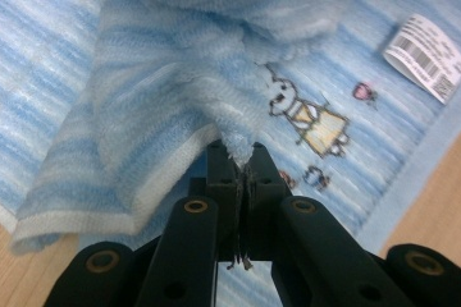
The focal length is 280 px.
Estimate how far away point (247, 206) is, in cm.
8.2
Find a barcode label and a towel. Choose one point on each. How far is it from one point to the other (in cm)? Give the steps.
Barcode label: pixel (427, 58), depth ~ 14.1 cm
Towel: pixel (147, 96), depth ~ 11.7 cm
Offset across the image ~ 14.0 cm
Depth offset = 14.1 - 11.7 = 2.4 cm
Total distance = sqrt(offset across the image**2 + depth offset**2) = sqrt(14.0**2 + 2.4**2) = 14.2 cm
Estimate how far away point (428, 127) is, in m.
0.139
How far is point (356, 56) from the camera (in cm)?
14.3
